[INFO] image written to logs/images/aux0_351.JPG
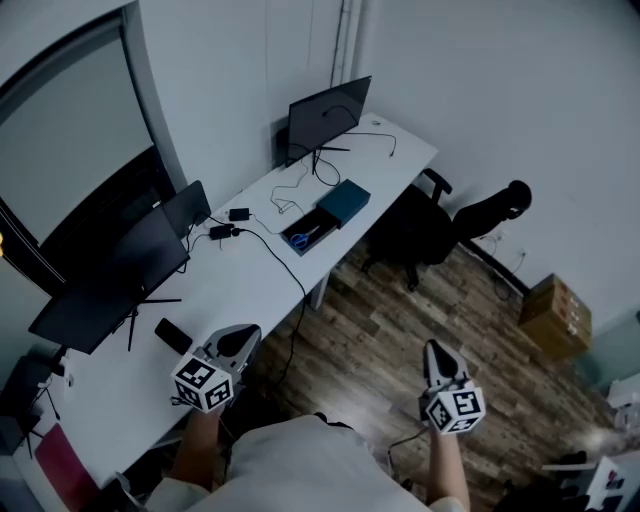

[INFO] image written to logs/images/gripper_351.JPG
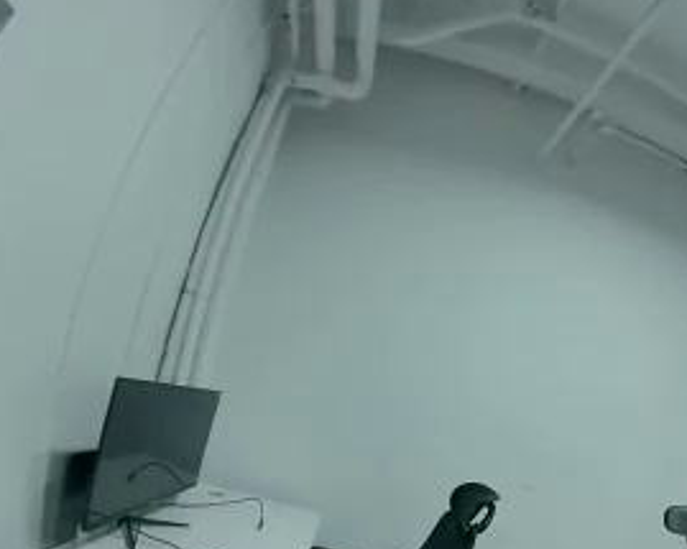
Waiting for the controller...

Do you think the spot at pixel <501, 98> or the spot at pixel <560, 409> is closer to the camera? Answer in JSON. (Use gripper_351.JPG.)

{"result": "spot at pixel <560, 409>"}

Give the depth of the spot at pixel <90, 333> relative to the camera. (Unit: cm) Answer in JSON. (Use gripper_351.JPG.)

{"result_cm": 101}

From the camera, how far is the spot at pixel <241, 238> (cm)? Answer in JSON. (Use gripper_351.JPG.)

{"result_cm": 185}

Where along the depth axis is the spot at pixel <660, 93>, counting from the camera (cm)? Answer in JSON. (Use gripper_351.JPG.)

{"result_cm": 200}

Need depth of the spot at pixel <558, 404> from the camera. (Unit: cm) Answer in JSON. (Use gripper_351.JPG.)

{"result_cm": 178}

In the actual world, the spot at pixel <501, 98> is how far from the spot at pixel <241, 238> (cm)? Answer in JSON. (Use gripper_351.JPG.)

{"result_cm": 192}

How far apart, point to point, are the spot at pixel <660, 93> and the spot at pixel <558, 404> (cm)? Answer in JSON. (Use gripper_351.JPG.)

{"result_cm": 209}

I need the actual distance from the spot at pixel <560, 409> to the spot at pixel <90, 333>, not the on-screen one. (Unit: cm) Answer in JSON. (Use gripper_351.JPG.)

{"result_cm": 210}

